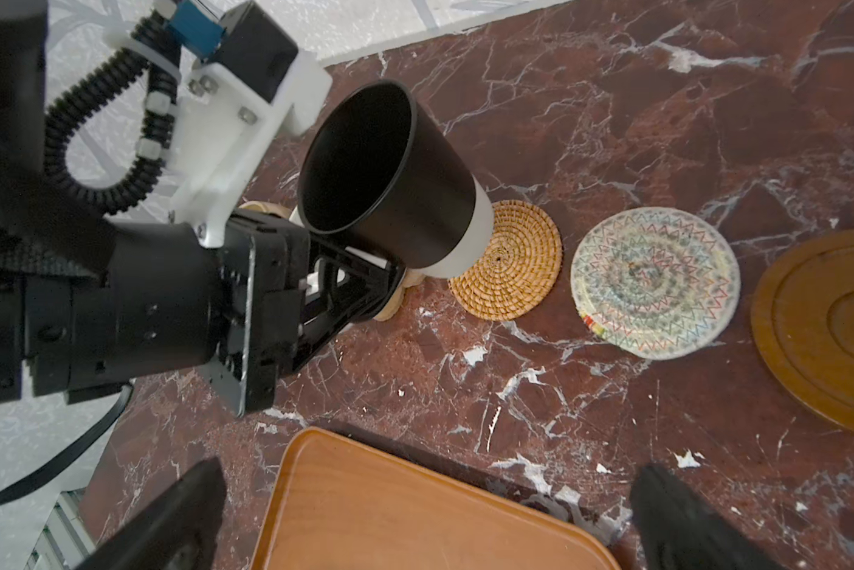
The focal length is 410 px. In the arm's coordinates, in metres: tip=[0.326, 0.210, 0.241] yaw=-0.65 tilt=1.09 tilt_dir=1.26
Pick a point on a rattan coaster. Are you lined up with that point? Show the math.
Rattan coaster: at (507, 281)
Spot straight below the gripper: (610, 489)
Gap right in the picture ≈ -0.049 m
Gap up in the picture ≈ 0.146 m
Picture right, in the arm's axes = (cos(yaw), sin(yaw)) = (cos(-0.65), sin(-0.65)) = (0.796, -0.605)
Picture up, in the arm's axes = (-sin(yaw), cos(yaw)) = (0.605, 0.796)
Move = gap right × picture right + gap up × picture up = -0.049 × (0.796, -0.605) + 0.146 × (0.605, 0.796) = (0.049, 0.146) m
Goal = tip + move = (0.326, 0.210) + (0.049, 0.146) = (0.375, 0.356) m
Length of the move = √(0.049² + 0.146²) = 0.154 m
Lined up (within 0.02 m)? 0.154 ≥ 0.02, so no
